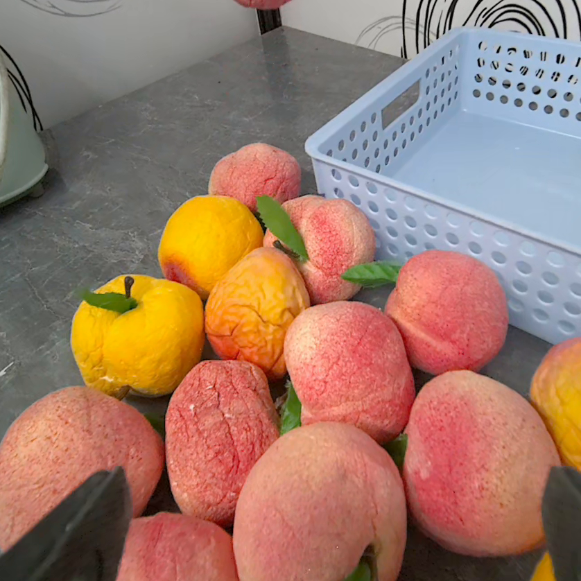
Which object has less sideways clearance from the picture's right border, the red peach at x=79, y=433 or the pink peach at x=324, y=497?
the pink peach
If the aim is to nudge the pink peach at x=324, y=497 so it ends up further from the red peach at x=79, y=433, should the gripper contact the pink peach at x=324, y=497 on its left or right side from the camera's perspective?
left
